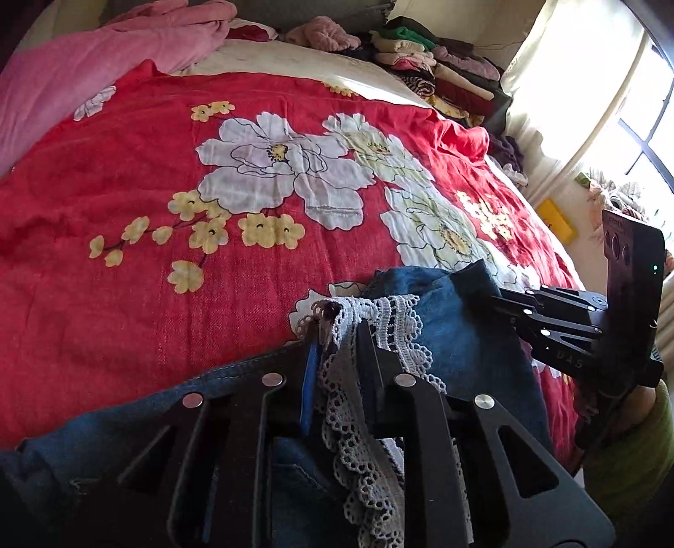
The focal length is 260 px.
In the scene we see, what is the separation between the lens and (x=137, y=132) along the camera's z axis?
0.158 meters

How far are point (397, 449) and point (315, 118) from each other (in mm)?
332

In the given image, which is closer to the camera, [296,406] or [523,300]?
[296,406]

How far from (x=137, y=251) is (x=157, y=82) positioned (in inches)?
15.36

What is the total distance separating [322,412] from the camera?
0.095 m

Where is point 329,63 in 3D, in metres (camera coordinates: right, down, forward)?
(-0.028, -0.827, 0.806)

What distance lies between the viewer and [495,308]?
0.163 metres

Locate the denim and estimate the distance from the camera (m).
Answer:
(455, 337), 0.149 m

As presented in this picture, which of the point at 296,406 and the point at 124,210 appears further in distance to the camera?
the point at 124,210

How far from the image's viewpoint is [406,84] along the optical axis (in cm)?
122.8

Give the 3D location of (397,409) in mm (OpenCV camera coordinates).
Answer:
(18, 42, 68)

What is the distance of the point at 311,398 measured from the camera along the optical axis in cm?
7.3

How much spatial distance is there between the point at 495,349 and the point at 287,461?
0.506ft

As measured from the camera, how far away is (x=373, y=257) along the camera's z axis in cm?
18.3

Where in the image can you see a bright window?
(639, 125)

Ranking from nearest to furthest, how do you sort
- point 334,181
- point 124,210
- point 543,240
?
point 124,210, point 334,181, point 543,240

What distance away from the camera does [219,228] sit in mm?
154

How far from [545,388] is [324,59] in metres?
1.282

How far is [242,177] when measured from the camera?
7.27 inches
